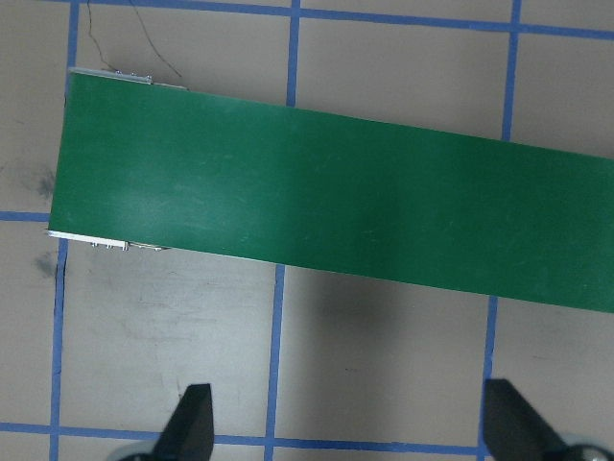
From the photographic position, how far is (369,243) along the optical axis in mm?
422

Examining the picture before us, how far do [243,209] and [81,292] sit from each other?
0.22 metres

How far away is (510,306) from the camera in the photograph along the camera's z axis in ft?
1.64

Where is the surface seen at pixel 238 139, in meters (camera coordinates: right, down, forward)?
(-0.069, -0.085, 0.421)

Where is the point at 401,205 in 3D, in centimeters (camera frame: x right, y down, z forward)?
(8.7, -2.4, 42.5)

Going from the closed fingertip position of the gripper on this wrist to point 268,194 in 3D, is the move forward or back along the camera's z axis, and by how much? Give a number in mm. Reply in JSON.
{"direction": "forward", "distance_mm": 261}

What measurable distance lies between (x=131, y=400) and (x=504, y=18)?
593mm

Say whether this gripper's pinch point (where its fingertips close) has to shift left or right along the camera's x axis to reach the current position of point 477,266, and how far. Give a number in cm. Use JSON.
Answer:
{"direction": "right", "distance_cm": 14.8}

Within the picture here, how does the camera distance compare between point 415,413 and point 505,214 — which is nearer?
point 505,214

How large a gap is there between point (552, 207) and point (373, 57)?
244 mm

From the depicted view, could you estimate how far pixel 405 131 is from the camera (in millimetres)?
426

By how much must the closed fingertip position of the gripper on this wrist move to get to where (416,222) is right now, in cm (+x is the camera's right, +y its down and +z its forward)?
(8.9, -6.6, 26.5)

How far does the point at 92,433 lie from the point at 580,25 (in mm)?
710

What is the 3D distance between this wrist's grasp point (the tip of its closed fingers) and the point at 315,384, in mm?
355

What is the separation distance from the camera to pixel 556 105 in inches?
19.49

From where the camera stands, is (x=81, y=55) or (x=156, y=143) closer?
(x=156, y=143)

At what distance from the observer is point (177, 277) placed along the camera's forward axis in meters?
0.49

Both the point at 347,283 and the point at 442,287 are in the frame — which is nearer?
the point at 442,287

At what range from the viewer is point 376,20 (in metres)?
0.49

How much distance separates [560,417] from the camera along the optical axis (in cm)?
50.3

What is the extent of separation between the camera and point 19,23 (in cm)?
48.2

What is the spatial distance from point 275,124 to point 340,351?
257 mm

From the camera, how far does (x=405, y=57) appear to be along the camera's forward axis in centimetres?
49.0

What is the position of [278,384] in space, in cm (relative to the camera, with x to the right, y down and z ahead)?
(-3.6, 17.3, 49.6)
